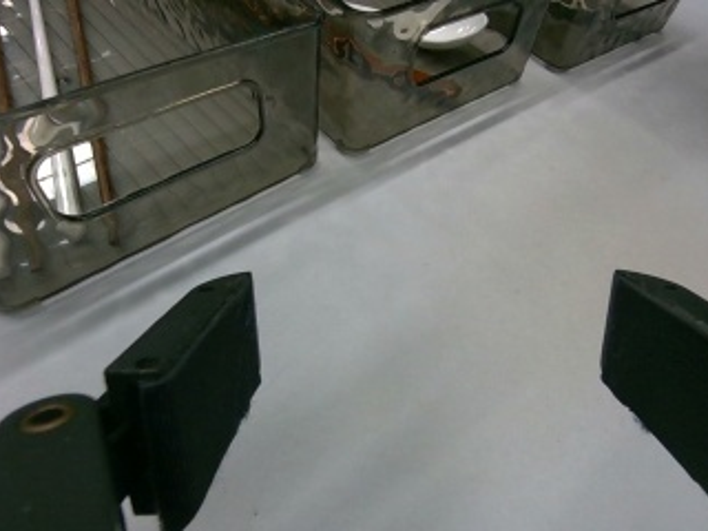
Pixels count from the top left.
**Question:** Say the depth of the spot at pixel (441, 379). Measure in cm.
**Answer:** Depth: 18.5cm.

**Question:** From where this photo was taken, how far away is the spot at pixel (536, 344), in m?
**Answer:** Close to 0.197m.

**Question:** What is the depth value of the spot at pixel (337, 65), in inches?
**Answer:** Approximately 8.6in.

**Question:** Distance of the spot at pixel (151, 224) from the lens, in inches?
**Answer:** Depth: 7.9in.

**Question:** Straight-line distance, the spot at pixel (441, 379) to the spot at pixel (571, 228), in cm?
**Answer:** My estimate is 11.4cm.

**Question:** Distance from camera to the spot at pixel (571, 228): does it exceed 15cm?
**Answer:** Yes.

